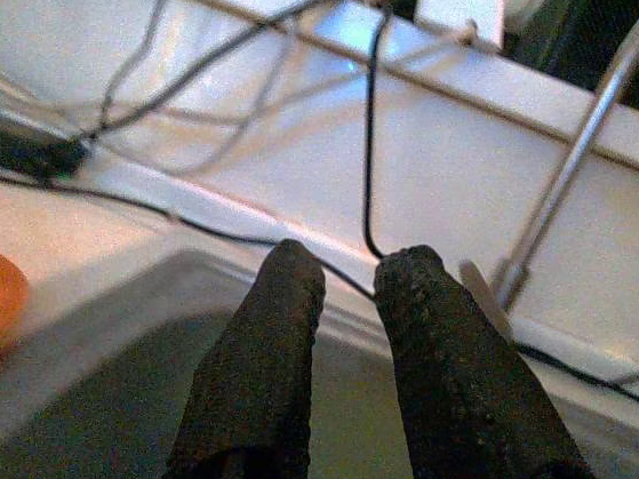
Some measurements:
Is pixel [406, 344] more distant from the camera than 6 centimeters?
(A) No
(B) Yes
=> (B)
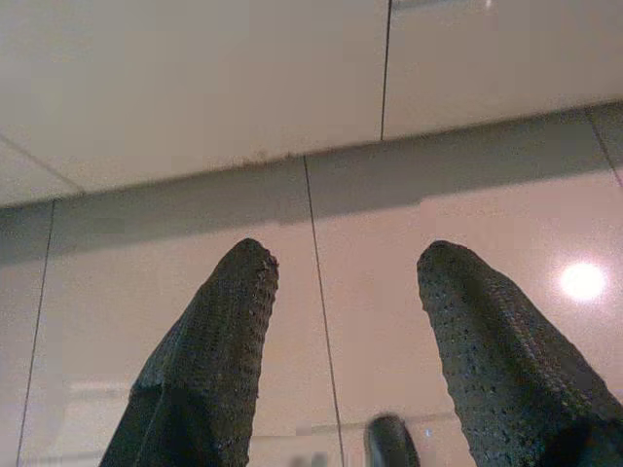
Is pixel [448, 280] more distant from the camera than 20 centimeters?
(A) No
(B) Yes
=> (A)
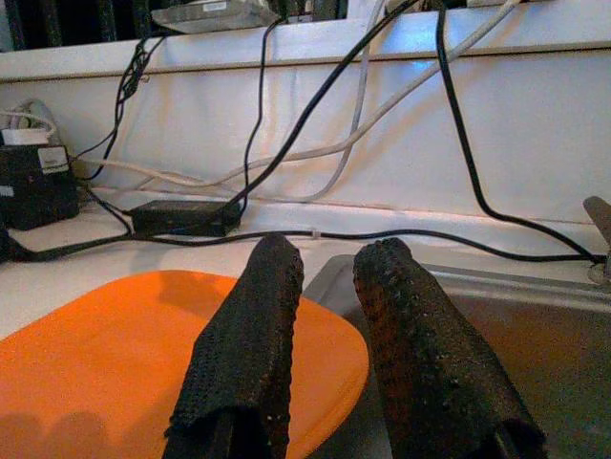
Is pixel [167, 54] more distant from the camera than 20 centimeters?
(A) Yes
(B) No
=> (A)
